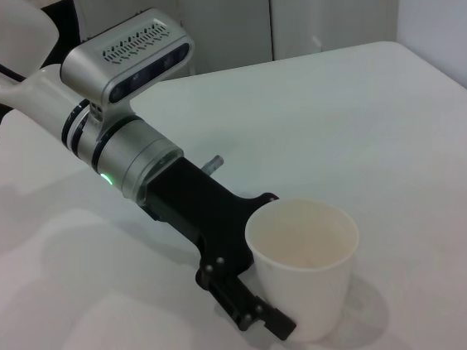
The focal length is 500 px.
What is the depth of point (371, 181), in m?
0.514
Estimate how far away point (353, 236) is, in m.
0.323
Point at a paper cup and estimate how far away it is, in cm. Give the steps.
Position in the image: (301, 240)
Edge pixels: (290, 198), (332, 328)
Apparent span = √((332 − 290)² + (328 − 198)²) = 137 px
Real span ≈ 10.1 cm
Distance = focal length × real span ÷ apparent span = 500 × 10.1 ÷ 137 = 36.9 cm
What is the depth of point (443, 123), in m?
0.594
